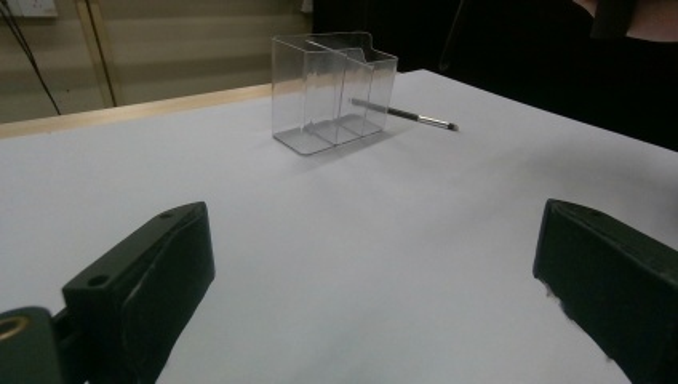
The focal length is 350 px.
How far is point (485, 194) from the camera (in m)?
0.322
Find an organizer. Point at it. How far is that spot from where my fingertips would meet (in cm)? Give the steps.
Where the fingertips would meet: pixel (369, 215), depth: about 11.4 cm
Organizer: pixel (333, 76), depth: about 31.4 cm
Forward = object depth - fingertip depth = 31.4 - 11.4 = 20.0 cm
Right of the fingertips: about -1.5 cm
Down from the fingertips: about -11.3 cm
Distance = sqrt(forward^2 + right^2 + down^2) = sqrt(20.0^2 + (-1.5)^2 + (-11.3)^2) = 23.0 cm
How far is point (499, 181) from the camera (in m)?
0.346
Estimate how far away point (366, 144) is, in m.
0.381
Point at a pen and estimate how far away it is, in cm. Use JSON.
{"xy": [448, 125], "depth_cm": 44.2}
